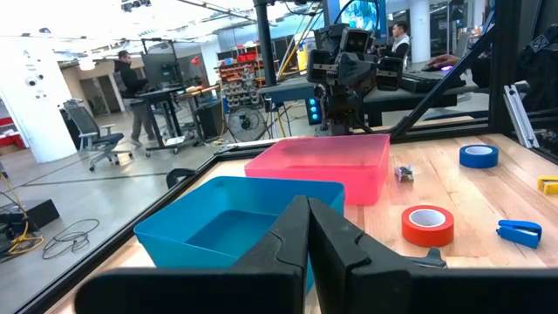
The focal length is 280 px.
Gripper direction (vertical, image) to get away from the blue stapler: up.
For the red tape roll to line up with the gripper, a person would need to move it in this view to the left.
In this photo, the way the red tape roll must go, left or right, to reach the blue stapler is right.
